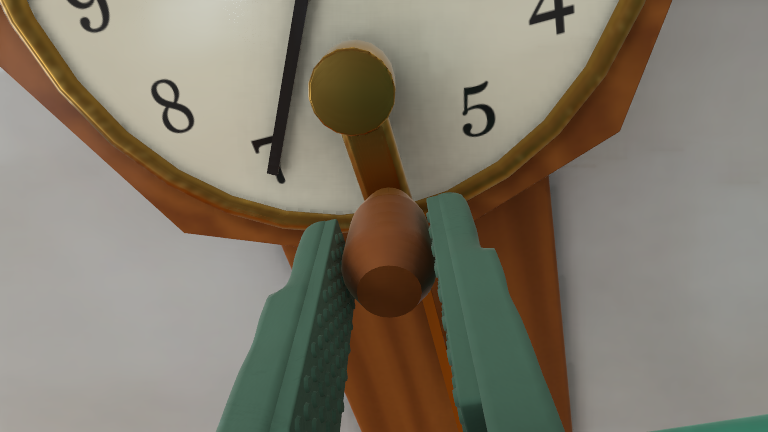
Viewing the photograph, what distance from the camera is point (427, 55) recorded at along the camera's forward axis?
5.97 inches

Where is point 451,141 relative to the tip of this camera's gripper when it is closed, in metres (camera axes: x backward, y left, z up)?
(-0.020, -0.023, 0.028)

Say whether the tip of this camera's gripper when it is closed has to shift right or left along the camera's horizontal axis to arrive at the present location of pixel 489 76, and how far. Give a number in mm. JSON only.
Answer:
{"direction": "right", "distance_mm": 35}

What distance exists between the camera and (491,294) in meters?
0.08

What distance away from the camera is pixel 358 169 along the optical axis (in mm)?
144

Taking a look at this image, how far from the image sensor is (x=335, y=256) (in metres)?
0.12

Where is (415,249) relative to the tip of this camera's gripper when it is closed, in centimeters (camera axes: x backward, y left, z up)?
(3.6, -0.6, -0.8)

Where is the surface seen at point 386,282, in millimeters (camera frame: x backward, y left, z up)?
(-108, -1, -16)

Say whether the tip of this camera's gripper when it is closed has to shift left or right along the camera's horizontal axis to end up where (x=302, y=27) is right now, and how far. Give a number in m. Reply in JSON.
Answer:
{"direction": "left", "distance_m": 0.028}

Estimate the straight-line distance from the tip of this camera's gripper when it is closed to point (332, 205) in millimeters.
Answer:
40

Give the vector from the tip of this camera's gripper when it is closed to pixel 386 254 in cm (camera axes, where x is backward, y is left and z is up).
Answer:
(3.9, 0.1, -0.9)

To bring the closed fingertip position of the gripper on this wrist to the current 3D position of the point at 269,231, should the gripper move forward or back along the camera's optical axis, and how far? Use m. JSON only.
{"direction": "forward", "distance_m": 0.039}

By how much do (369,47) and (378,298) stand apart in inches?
2.91

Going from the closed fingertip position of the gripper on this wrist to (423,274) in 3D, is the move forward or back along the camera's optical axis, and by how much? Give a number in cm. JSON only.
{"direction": "back", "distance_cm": 3.6}

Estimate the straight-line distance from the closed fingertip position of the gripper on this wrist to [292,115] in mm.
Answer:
53

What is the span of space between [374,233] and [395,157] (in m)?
0.04

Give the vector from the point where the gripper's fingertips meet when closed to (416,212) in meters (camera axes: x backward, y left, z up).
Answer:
(0.019, -0.007, 0.001)

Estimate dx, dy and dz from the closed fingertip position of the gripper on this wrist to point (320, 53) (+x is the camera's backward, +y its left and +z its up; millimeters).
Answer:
(-5, 24, 56)

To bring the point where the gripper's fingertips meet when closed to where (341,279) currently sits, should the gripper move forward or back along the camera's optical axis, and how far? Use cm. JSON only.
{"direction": "back", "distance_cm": 2.6}
